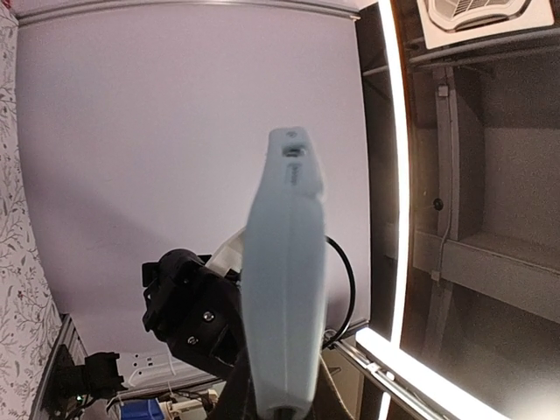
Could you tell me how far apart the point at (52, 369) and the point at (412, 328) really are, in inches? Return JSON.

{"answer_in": 118.6}

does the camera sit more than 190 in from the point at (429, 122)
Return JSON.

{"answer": false}

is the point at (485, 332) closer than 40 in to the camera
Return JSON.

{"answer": false}

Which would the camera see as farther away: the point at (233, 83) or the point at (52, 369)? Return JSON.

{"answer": "point at (233, 83)"}

